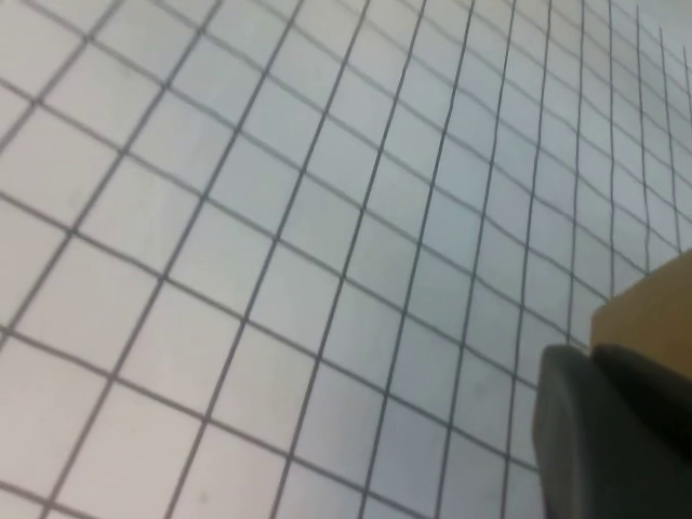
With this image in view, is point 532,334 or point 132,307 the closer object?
point 132,307

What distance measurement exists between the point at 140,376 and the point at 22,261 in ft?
0.20

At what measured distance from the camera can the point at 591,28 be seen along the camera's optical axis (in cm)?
58.5

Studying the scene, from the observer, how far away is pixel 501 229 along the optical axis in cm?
40.3

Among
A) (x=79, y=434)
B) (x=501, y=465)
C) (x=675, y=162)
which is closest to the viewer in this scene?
(x=79, y=434)

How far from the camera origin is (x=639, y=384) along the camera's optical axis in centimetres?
9.5

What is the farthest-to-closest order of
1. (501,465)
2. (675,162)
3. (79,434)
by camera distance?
(675,162) > (501,465) > (79,434)

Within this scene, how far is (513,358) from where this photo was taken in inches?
14.30

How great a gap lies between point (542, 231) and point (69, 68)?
28.9 centimetres

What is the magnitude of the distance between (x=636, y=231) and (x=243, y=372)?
0.33 m

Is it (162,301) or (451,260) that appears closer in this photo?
(162,301)

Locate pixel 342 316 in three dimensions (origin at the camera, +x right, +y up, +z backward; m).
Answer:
(0.002, -0.024, -0.317)

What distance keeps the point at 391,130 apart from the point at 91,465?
24.8cm

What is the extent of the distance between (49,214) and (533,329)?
0.27 meters

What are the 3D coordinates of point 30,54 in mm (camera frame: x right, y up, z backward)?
(-134, 93, -288)

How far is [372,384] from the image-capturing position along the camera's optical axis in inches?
12.18

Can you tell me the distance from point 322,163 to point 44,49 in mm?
141

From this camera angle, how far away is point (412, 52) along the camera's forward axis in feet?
1.42

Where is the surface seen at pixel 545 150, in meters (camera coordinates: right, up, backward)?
(0.147, 0.082, -0.463)

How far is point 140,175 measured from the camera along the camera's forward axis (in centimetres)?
29.2

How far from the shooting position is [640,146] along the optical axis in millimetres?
534

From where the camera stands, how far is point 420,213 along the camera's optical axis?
373 mm
